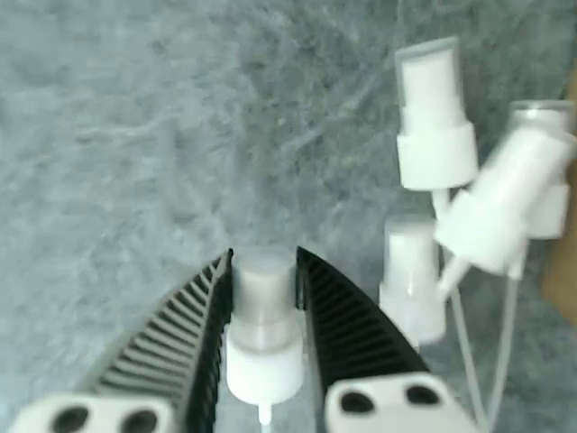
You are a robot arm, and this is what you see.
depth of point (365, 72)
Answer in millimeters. 123
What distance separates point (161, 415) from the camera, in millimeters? 70
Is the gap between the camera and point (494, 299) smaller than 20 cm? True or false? true
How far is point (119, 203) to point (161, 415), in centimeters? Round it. 9
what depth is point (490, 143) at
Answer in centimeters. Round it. 13
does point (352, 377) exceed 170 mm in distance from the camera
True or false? false
